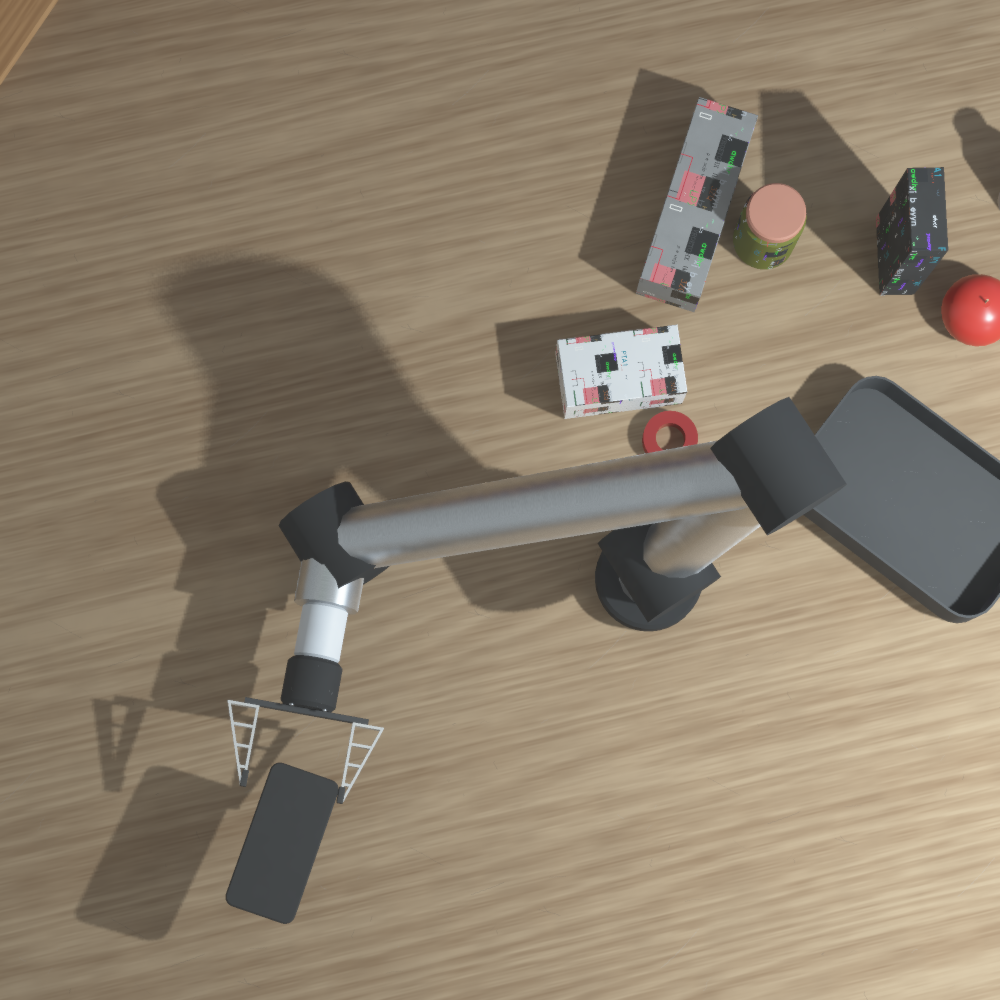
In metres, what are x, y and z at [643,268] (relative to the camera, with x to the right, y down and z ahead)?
(0.153, -0.247, 2.358)

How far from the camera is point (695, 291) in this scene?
2.354 m

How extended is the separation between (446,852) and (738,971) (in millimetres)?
330

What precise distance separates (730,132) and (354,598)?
25.41 inches

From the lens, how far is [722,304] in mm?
2425

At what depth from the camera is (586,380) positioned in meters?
2.342

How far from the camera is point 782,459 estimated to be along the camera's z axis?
6.456 feet

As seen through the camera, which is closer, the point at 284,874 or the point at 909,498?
the point at 284,874

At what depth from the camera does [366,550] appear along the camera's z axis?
224.5 centimetres

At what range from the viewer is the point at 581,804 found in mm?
2340

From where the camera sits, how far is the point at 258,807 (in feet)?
7.315

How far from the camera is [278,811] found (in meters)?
2.231

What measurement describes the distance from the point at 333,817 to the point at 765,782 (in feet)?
1.505

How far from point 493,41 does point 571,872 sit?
0.919 m

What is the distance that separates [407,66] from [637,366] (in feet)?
1.440

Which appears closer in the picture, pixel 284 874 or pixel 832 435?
pixel 284 874

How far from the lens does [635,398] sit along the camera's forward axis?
2.341m

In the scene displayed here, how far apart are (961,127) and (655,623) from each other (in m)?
0.658

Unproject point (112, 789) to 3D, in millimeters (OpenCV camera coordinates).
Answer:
(-410, 306, 2338)

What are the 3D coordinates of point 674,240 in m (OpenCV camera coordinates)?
(0.186, -0.277, 2.362)
